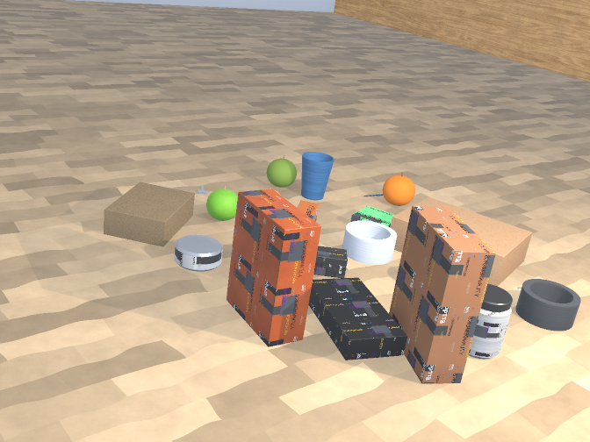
I'd like the distance from the camera to the box at pixel (x=272, y=266). I need it in cm. Format: JSON
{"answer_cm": 102}
Please report the distance between the lens and the can at pixel (x=198, y=253). I need it in cm. Format: JSON
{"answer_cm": 123}
Does the spot at (x=10, y=251) appear closer to the camera than the spot at (x=503, y=234) in this picture? Format: JSON
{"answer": true}
Find the depth of the spot at (x=456, y=212). I need it in cm. Format: JSON
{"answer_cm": 149}
the spot at (x=465, y=309) or the spot at (x=374, y=250) nearer to camera
Format: JSON
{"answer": "spot at (x=465, y=309)"}
How far into the scene is the spot at (x=429, y=218), counting from the camera? I need it in cm. Format: JSON
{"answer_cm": 103}
please estimate depth for the spot at (x=308, y=291)
I need it in cm. Format: JSON
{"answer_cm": 105}
